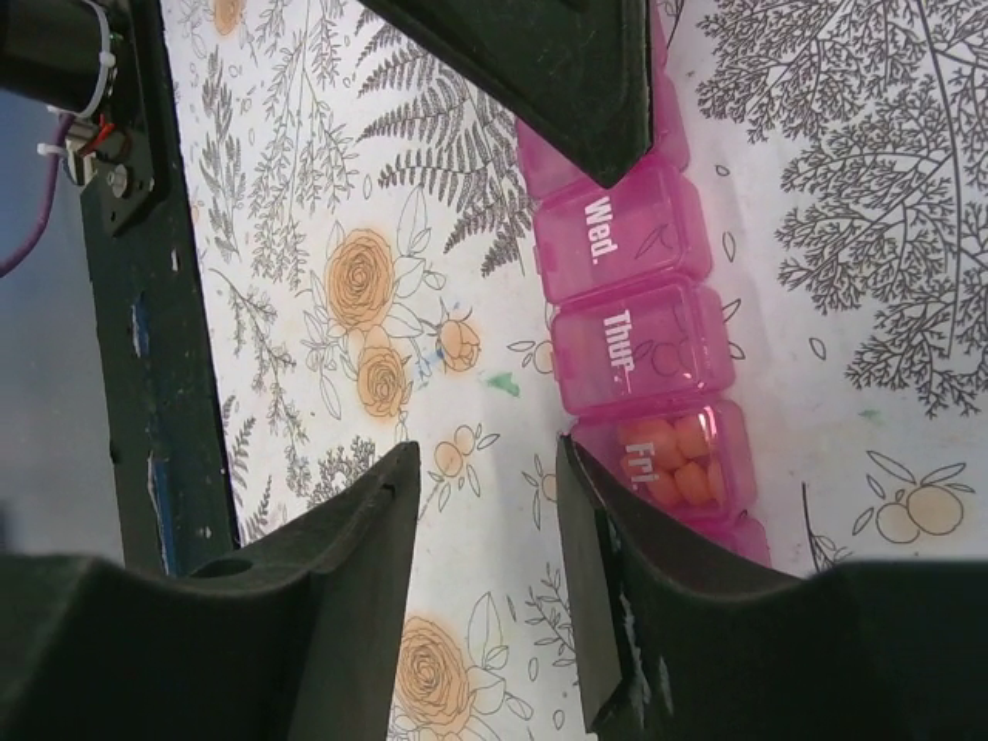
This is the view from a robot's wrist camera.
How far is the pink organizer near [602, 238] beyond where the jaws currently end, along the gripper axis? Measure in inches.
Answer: 1.5 in
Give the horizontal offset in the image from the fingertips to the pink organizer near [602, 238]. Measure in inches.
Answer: 1.1 in to the right
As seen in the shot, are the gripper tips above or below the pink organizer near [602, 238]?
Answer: below
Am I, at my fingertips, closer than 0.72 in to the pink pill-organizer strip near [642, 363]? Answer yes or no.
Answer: no
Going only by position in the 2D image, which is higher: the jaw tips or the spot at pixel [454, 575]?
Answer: the jaw tips
